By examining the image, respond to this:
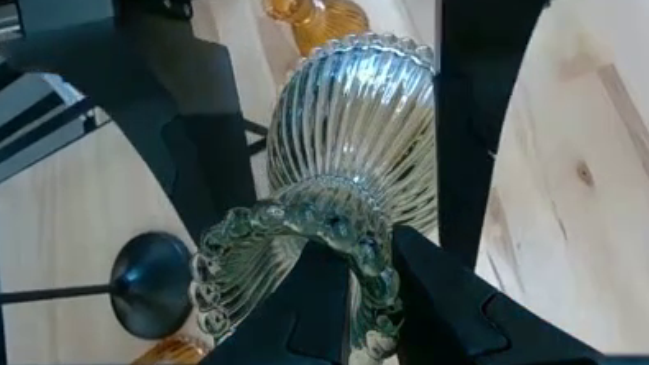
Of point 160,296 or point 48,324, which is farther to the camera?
point 48,324

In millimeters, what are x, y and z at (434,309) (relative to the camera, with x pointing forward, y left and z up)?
(75, -15, -18)

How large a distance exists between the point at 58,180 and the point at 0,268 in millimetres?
92

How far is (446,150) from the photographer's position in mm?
107

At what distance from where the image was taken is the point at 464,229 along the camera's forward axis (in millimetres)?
113

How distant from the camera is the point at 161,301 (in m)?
0.328

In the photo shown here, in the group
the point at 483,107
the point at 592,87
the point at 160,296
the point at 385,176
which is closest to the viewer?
the point at 483,107

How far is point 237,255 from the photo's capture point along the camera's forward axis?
4.31 inches

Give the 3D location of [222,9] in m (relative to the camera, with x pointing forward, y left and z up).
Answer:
(0.551, 0.107, 0.182)

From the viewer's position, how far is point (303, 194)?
0.110 meters

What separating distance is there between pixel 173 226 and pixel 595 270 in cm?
28.8

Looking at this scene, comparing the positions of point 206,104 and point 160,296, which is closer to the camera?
point 206,104

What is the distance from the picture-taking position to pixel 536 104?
15.60 inches

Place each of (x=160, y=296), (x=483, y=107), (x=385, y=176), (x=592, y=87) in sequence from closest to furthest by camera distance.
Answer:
1. (x=483, y=107)
2. (x=385, y=176)
3. (x=160, y=296)
4. (x=592, y=87)

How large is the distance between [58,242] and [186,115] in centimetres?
33.3

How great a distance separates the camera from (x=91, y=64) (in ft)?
0.356

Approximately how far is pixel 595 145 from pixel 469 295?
1.142 feet

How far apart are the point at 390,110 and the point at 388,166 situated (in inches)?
0.55

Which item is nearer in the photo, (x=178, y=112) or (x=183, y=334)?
(x=178, y=112)

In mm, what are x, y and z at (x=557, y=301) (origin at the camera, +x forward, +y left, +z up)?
(374, -164, -83)

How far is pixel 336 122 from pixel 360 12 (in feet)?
1.206

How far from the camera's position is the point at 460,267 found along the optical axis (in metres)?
0.085

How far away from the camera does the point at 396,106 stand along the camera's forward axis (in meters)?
0.129
